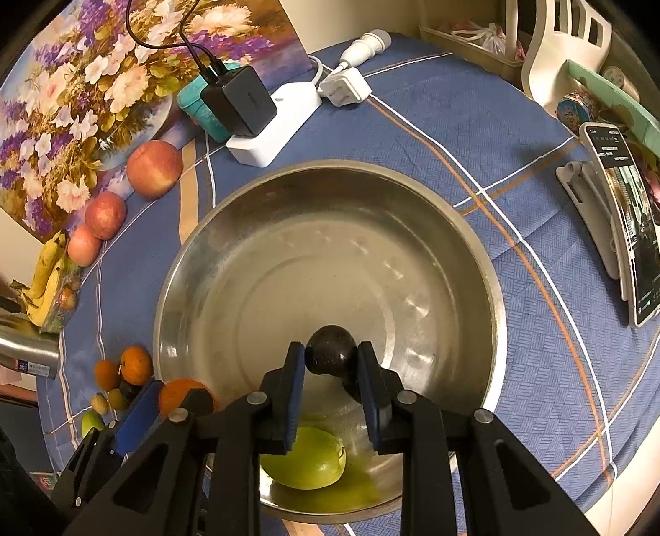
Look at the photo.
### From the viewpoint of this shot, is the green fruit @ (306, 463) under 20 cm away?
Yep.

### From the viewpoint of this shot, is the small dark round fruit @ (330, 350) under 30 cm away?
Yep.

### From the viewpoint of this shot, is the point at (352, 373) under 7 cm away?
Nope.

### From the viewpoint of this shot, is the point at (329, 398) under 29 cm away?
Yep.

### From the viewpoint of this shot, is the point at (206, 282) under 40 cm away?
Yep.

